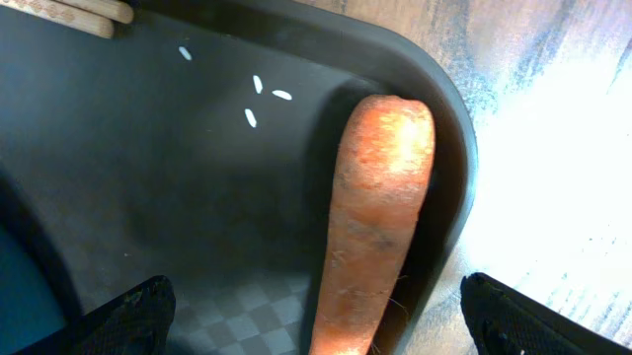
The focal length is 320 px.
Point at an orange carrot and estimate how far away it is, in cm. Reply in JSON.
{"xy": [387, 143], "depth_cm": 8.9}
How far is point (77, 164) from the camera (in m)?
0.14
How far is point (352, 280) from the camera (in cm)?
10.4
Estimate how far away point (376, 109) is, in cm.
9.0
